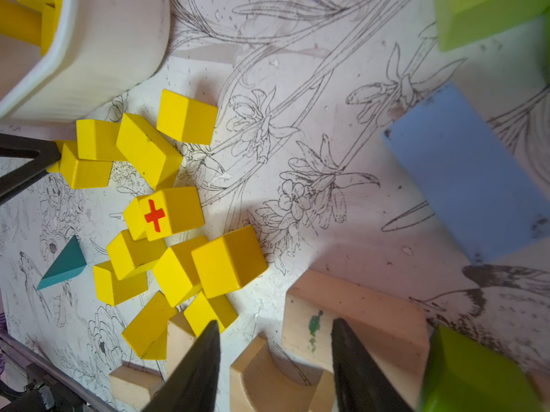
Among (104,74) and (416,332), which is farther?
(104,74)

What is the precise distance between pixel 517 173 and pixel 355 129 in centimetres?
6.2

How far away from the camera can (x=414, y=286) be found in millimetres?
112

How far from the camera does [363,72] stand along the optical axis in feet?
0.367

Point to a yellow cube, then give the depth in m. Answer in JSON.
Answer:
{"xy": [85, 173], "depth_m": 0.214}

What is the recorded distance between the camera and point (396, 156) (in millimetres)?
96

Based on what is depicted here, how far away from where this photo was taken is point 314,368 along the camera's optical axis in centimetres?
14.5

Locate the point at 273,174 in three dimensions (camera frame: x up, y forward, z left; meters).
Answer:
(0.018, 0.143, 0.001)

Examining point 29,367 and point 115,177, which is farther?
point 29,367

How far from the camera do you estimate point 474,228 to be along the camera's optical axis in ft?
0.284

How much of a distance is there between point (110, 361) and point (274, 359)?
0.247m

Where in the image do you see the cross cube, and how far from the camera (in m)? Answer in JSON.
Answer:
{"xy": [165, 214], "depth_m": 0.152}

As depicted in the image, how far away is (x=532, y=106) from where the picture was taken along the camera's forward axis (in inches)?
3.37

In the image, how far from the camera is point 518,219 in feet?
0.264

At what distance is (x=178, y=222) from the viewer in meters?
0.156

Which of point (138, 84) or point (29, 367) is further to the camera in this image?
point (29, 367)

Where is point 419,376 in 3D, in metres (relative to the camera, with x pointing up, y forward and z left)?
(-0.060, 0.089, -0.055)

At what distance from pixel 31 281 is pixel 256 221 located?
1.575 feet

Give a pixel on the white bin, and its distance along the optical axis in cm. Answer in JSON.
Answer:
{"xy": [101, 64], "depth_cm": 14.8}
